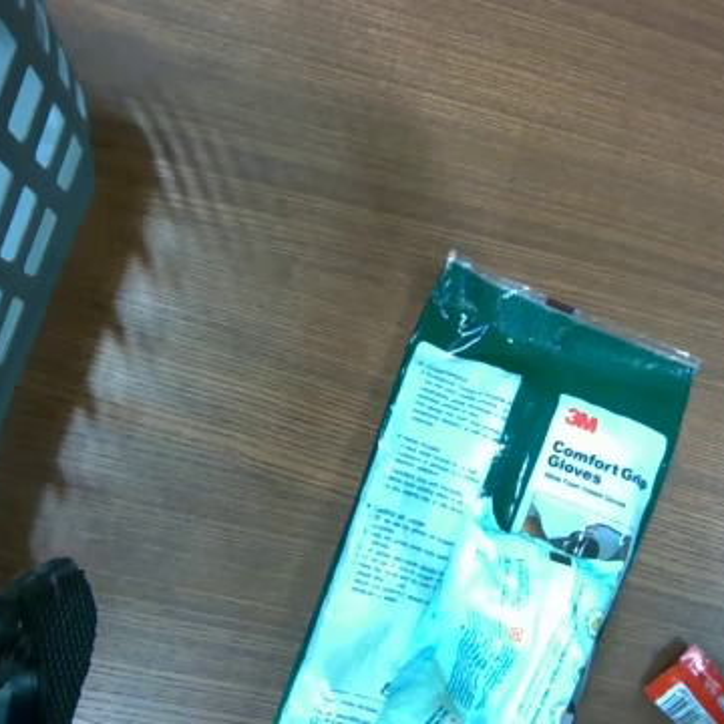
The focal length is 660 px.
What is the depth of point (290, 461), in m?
0.300
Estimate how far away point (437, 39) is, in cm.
33.5
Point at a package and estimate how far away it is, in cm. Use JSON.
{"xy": [533, 421], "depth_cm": 30.1}
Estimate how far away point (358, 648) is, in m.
0.279
